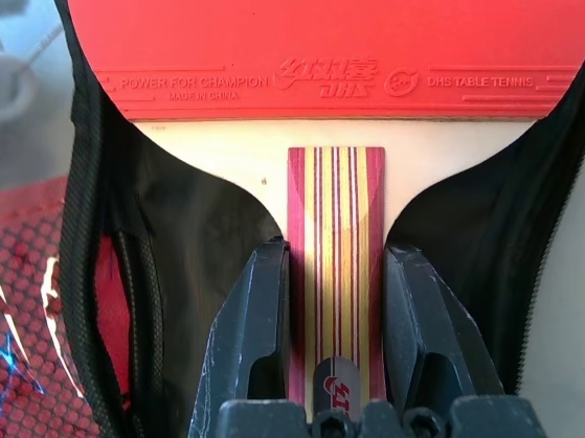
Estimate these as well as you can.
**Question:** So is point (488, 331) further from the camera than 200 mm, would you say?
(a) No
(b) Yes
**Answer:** (a) No

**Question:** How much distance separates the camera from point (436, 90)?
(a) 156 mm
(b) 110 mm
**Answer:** (b) 110 mm

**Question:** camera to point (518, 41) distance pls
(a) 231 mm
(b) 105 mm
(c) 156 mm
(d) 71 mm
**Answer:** (b) 105 mm

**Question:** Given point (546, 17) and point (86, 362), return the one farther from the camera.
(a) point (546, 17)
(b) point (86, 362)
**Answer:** (b) point (86, 362)

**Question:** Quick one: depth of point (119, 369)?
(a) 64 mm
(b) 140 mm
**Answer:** (b) 140 mm

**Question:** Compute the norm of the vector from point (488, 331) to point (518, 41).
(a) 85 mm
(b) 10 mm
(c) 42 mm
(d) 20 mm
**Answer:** (a) 85 mm

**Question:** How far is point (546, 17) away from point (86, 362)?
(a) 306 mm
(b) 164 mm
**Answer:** (b) 164 mm

